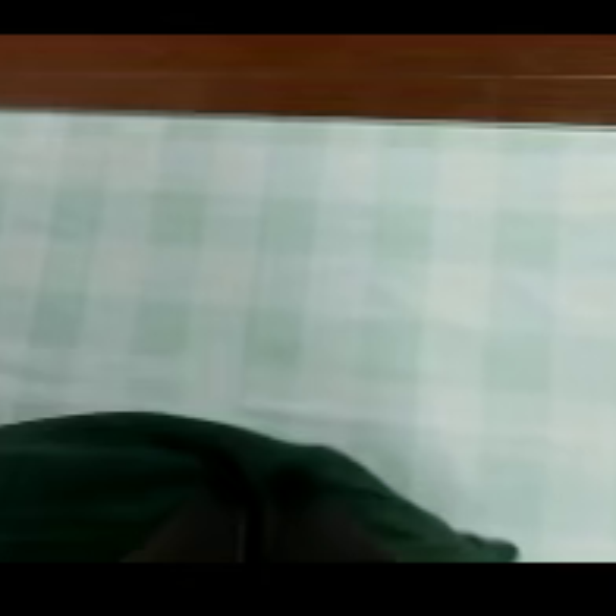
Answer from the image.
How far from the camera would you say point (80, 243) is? I'd estimate 511 mm.
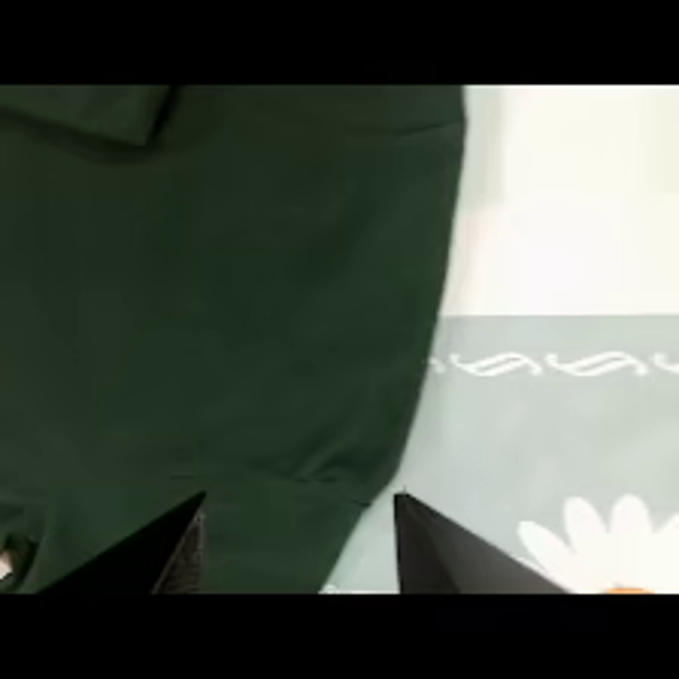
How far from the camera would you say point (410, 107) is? I'd estimate 242 mm.
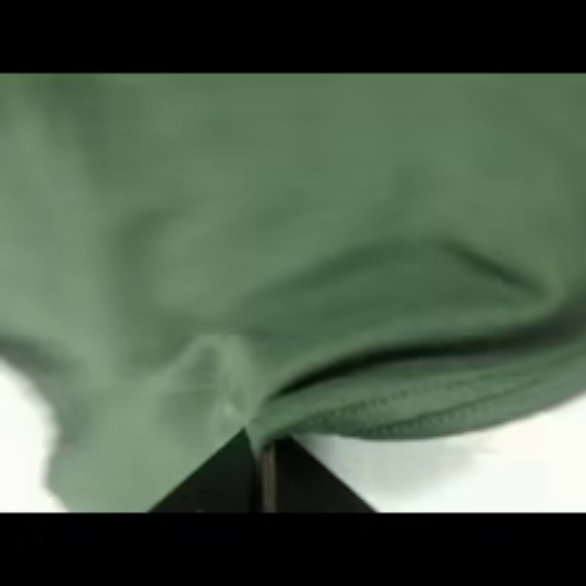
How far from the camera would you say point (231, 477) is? I'd estimate 150 mm.
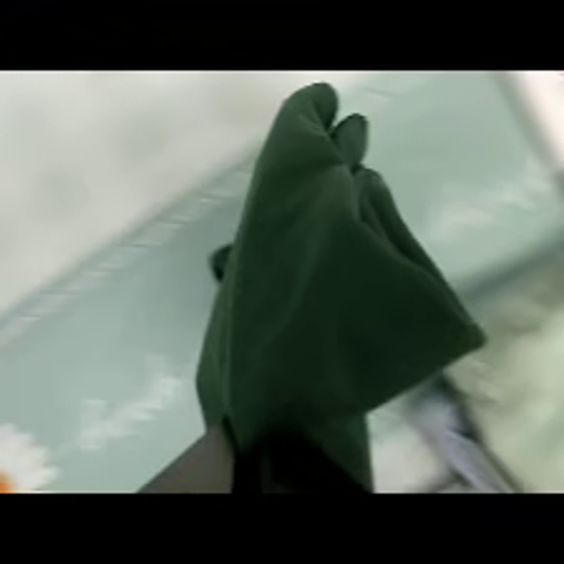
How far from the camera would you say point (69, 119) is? I'd estimate 501 mm.
